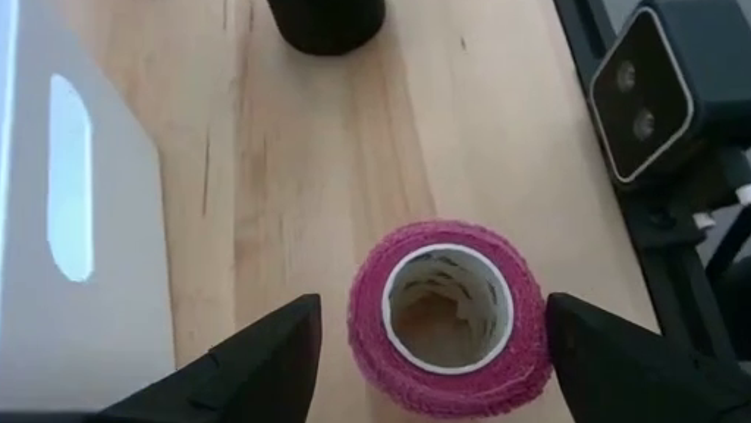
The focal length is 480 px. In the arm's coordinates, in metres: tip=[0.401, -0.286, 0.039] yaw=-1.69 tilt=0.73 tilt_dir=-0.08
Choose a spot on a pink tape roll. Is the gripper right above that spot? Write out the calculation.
Pink tape roll: at (449, 316)
Spot straight below the gripper: (429, 342)
Offset right in the image ≈ 0.007 m
Offset up in the image ≈ 0.009 m
Image right, in the arm's axes = (cos(yaw), sin(yaw)) = (cos(-1.69), sin(-1.69)) = (-0.119, -0.993)
Image up, in the arm's axes = (-sin(yaw), cos(yaw)) = (0.993, -0.119)
Move = offset right × image right + offset up × image up = 0.007 × (-0.119, -0.993) + 0.009 × (0.993, -0.119) = (0.008, -0.008) m
New position = tip + move = (0.401, -0.286) + (0.008, -0.008) = (0.409, -0.294) m
Distance to move = √(0.008² + (-0.008)²) = 0.011 m
Lined up (within 0.02 m)? 0.011 < 0.02, so yes
